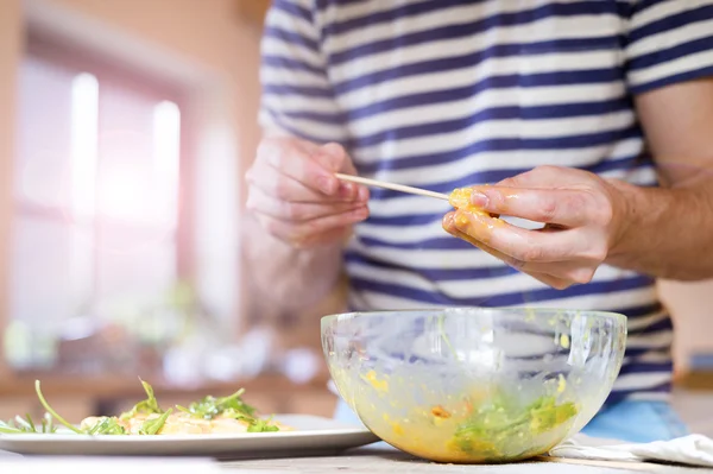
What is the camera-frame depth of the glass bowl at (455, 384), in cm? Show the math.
Edge pixels: (323, 353), (625, 346)
True size across the view ≈ 18.0 cm
Size in the image = sqrt((625 - 323)^2 + (353 - 346)^2) = 302 px
Focal length ≈ 860 px
Distance from the camera = focal length * true size / size in the image = 860 * 18.0 / 302 = 51.3 cm
